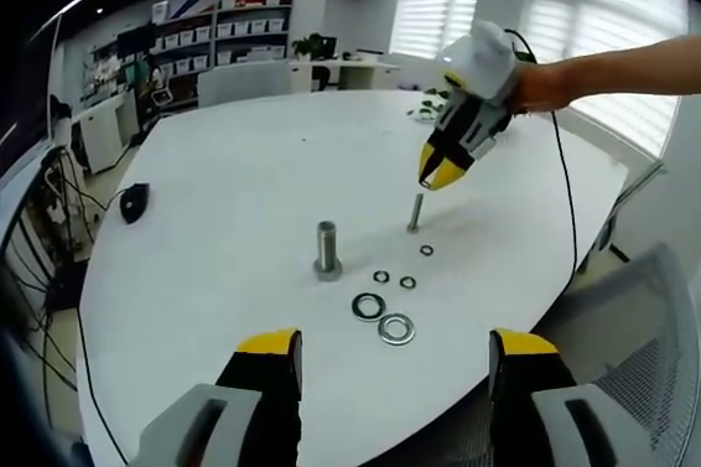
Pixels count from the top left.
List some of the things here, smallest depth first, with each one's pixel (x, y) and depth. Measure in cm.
metal washer: [401, 318], 25.8 cm
large metal bolt: [327, 266], 27.8 cm
white storage bin: [202, 34], 245.6 cm
white storage bin: [200, 62], 271.2 cm

